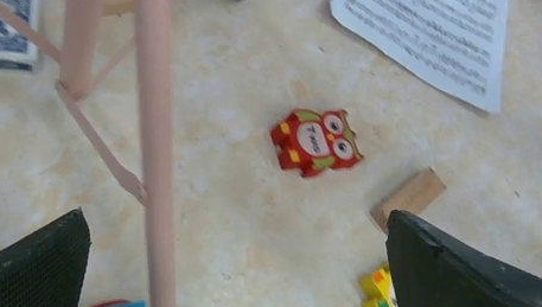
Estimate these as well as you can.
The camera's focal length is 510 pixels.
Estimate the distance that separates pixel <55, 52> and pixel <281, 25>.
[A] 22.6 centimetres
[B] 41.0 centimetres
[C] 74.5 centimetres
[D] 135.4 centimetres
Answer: [A]
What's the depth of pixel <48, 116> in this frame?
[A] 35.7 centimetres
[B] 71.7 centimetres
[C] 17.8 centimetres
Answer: [A]
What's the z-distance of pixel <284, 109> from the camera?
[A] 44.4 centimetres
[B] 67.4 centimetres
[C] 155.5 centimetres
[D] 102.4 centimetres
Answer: [A]
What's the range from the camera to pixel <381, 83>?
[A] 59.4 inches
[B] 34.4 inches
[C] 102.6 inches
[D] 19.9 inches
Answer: [D]
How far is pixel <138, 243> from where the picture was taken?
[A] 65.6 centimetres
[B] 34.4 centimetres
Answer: [B]
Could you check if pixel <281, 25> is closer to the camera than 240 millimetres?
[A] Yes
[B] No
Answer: [B]
